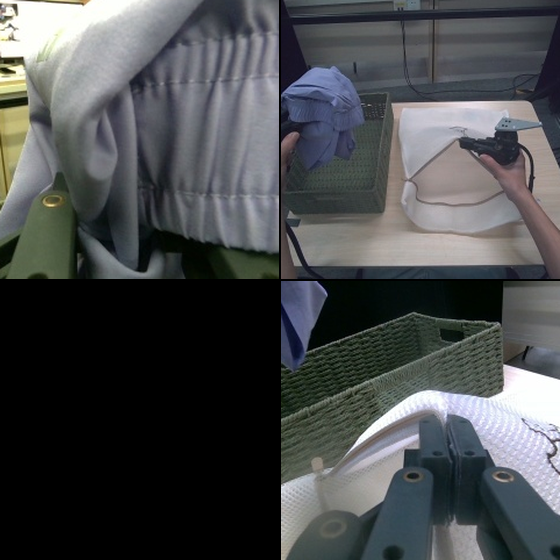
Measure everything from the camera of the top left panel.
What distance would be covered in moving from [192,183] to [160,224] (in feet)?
0.044

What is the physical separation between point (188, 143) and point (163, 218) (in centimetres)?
1.9

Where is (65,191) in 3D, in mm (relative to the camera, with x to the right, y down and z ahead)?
(-24, 17, 82)

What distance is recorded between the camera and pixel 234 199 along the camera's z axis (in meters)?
0.061

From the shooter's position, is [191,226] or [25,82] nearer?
[191,226]

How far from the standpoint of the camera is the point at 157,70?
6.3 cm

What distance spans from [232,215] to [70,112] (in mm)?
41

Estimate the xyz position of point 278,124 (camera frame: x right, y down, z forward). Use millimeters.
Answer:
(28, -3, 60)

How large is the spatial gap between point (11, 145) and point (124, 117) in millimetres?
1593

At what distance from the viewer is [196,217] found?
0.063m

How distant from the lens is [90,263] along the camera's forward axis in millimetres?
70

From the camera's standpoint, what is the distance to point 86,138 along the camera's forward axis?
0.059 m

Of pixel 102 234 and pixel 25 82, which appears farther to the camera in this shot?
pixel 25 82

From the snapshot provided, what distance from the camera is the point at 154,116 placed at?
6.5cm

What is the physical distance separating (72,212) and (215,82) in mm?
47

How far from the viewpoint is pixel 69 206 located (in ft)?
0.237

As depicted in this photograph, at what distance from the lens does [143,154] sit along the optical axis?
0.222 feet

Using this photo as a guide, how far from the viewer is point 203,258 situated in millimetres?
68

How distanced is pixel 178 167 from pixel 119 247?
0.027 metres

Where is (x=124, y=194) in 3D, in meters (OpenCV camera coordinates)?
(-0.004, 0.014, 0.067)
